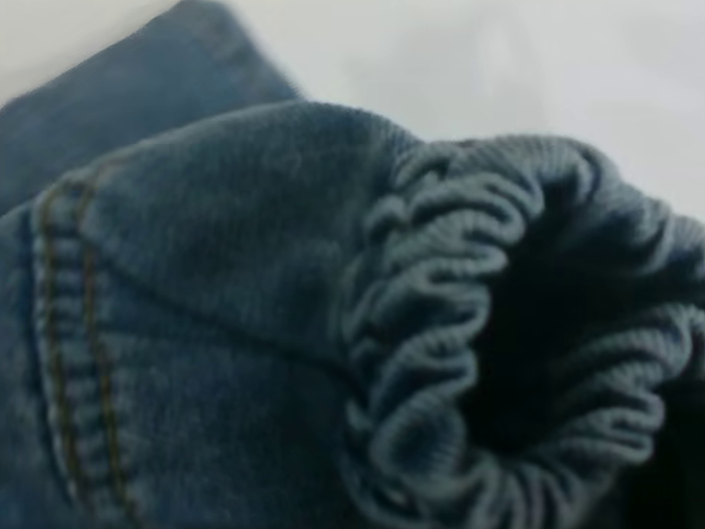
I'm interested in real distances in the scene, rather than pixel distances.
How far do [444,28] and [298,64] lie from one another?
78 mm

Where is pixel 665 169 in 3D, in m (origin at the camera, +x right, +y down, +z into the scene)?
(0.149, -0.046, 0.422)

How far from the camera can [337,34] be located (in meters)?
0.317

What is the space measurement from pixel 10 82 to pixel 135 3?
4.9 cm

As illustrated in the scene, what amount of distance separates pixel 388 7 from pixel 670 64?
18.5 centimetres

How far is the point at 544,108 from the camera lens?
377mm

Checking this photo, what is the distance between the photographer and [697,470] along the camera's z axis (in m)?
0.104

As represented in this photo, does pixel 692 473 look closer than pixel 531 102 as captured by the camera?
Yes

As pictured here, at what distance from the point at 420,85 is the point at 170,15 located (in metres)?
0.105

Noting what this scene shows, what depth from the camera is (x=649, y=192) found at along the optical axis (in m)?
0.409

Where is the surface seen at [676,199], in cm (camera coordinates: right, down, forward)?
(15.5, -3.1, 42.2)

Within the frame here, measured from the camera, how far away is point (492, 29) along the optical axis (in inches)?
14.52

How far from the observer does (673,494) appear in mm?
100

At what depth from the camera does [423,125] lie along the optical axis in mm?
331

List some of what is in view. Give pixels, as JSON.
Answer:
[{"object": "waistband", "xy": [551, 361]}]

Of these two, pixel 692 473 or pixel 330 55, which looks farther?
pixel 330 55

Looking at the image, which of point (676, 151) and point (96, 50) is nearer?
point (96, 50)

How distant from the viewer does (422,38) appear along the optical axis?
0.343m
